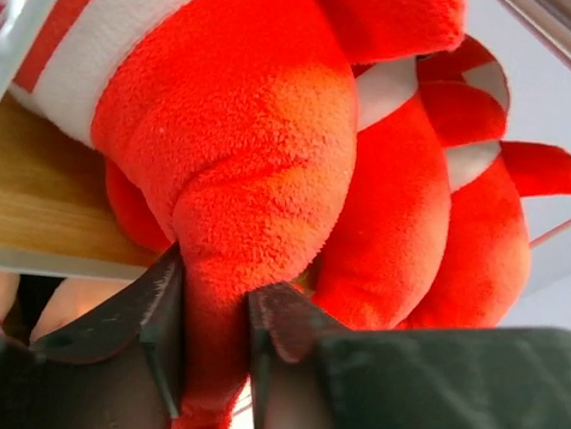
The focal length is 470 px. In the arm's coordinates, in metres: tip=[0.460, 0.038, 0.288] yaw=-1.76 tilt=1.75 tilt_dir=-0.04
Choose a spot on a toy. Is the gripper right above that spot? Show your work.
Toy: at (204, 34)
Spot straight below the gripper: (217, 250)
Gap right in the picture ≈ -0.042 m
Gap up in the picture ≈ 0.015 m
Picture right, in the arm's axes = (cos(yaw), sin(yaw)) = (cos(-1.76), sin(-1.76)) = (-0.188, -0.982)
Picture up, in the arm's axes = (-sin(yaw), cos(yaw)) = (0.982, -0.188)
Move = gap right · picture right + gap up · picture up = -0.042 · (-0.188, -0.982) + 0.015 · (0.982, -0.188) = (0.023, 0.038) m
New position = tip + move = (0.460, 0.038) + (0.023, 0.038) = (0.483, 0.076) m
Length of the move = √(0.023² + 0.038²) = 0.044 m
Lined up (within 0.02 m)? 0.044 ≥ 0.02, so no
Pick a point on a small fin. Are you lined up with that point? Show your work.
Small fin: at (541, 169)
Spot straight below the gripper: (217, 250)
Gap right in the picture ≈ 0.161 m
Gap up in the picture ≈ 0.103 m
Picture right, in the arm's axes = (cos(yaw), sin(yaw)) = (cos(-1.76), sin(-1.76)) = (-0.188, -0.982)
Picture up, in the arm's axes = (-sin(yaw), cos(yaw)) = (0.982, -0.188)
Move = gap right · picture right + gap up · picture up = 0.161 · (-0.188, -0.982) + 0.103 · (0.982, -0.188) = (0.071, -0.177) m
New position = tip + move = (0.460, 0.038) + (0.071, -0.177) = (0.531, -0.139) m
Length of the move = √(0.071² + (-0.177)²) = 0.191 m
Lined up (within 0.02 m)? 0.191 ≥ 0.02, so no
